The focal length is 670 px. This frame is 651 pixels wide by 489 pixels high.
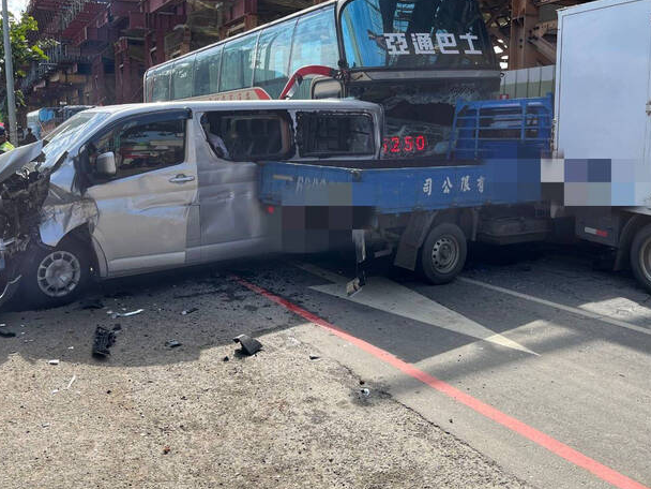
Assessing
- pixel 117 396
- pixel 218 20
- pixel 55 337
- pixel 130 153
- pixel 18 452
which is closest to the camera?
pixel 18 452

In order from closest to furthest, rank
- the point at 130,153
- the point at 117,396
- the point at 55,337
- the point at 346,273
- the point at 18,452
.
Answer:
the point at 18,452
the point at 117,396
the point at 55,337
the point at 130,153
the point at 346,273

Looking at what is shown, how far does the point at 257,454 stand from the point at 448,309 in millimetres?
3173

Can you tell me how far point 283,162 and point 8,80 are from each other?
17228mm

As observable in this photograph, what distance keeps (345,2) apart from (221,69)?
202 inches

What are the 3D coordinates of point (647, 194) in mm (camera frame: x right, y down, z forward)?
(3184, -499, 6802)

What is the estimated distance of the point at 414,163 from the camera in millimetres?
8512

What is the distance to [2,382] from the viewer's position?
4.54 meters

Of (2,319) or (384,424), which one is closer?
(384,424)

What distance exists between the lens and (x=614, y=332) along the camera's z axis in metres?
5.81

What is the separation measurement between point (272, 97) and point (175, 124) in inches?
220

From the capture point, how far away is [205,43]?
29.6 meters

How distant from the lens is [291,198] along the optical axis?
22.4 ft

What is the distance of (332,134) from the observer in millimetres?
7973

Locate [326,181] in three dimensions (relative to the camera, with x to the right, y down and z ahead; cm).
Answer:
(0, -61, 647)

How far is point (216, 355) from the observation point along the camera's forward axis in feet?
16.8

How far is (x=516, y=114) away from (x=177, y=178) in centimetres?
455

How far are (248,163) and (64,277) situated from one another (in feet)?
7.44

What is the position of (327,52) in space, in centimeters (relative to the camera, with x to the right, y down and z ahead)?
(2, -299, 1027)

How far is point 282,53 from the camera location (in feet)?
38.7

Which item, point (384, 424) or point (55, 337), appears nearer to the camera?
point (384, 424)

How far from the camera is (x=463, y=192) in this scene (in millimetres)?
7115

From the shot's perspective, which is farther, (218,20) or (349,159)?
(218,20)
